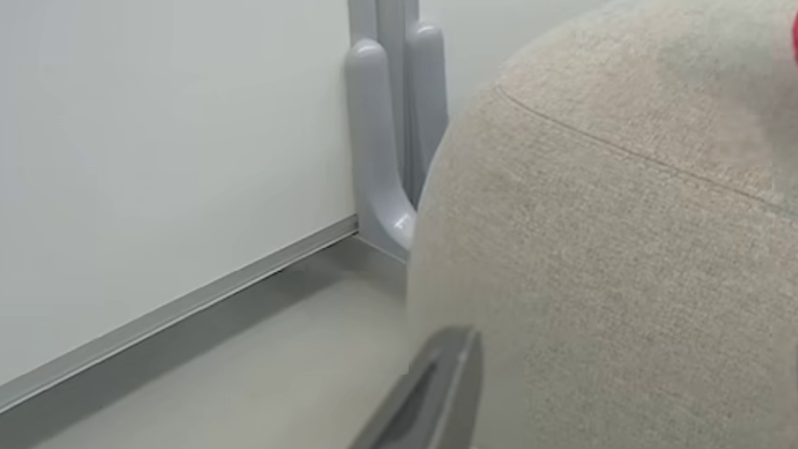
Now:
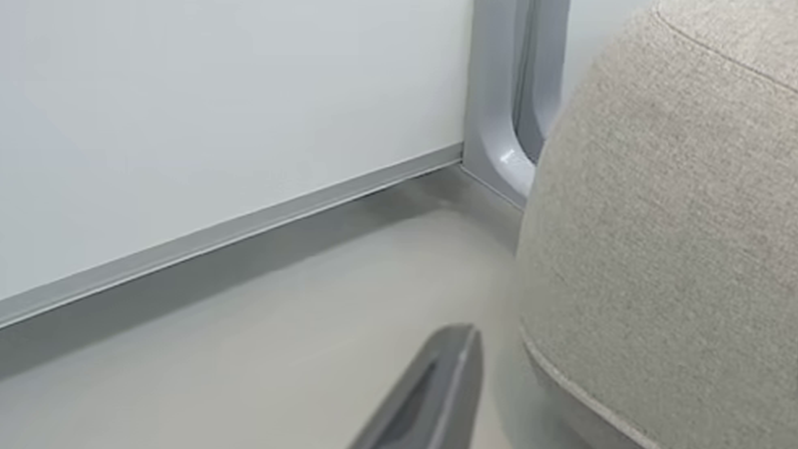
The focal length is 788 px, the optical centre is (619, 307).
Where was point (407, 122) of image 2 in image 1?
[296, 202]
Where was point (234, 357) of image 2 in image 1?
out of view
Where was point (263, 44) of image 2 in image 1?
[131, 150]
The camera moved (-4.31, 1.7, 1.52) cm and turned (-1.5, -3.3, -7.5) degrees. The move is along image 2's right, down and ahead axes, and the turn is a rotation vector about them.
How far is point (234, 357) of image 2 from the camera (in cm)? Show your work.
In image 1: out of view, so can't triangulate
Depth by eye ≈ 58.3 cm
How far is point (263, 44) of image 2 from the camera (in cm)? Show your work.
In image 1: (131, 150)
Lens distortion: too large to triangulate
Depth by eye ≈ 52.7 cm
